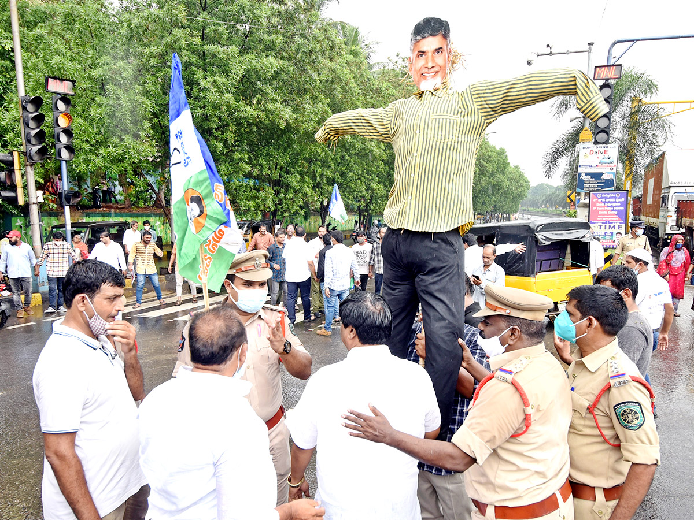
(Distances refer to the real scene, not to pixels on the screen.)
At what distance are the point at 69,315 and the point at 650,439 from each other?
8.73ft

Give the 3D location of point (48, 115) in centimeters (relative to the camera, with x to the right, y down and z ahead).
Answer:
(-920, -447, 1481)

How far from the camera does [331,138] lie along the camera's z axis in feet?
9.70

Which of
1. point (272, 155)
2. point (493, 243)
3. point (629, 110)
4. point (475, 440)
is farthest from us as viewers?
point (629, 110)

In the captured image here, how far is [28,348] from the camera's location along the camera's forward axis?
777 centimetres

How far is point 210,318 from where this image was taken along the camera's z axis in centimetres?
190

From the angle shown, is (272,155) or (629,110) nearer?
(272,155)

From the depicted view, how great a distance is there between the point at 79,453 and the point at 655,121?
25.2 metres

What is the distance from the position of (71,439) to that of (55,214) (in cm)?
1823

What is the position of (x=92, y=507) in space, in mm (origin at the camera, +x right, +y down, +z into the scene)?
(-1087, 1057, 2051)

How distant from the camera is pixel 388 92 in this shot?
77.9 feet

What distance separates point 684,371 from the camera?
6492 mm

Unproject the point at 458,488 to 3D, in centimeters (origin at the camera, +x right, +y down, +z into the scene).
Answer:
(60, 122, 255)

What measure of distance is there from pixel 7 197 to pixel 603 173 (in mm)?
12029

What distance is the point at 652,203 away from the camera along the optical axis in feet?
77.9

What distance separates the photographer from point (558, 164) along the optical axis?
76.3ft

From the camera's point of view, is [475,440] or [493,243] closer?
[475,440]

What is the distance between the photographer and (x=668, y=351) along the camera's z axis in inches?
296

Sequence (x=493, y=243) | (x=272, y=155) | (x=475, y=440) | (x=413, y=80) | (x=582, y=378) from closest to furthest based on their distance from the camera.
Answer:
1. (x=475, y=440)
2. (x=582, y=378)
3. (x=413, y=80)
4. (x=493, y=243)
5. (x=272, y=155)

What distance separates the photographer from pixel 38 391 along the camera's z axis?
6.84 feet

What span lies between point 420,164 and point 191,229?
2.16 meters

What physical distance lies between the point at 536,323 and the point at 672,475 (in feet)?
9.38

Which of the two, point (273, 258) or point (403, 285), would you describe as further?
point (273, 258)
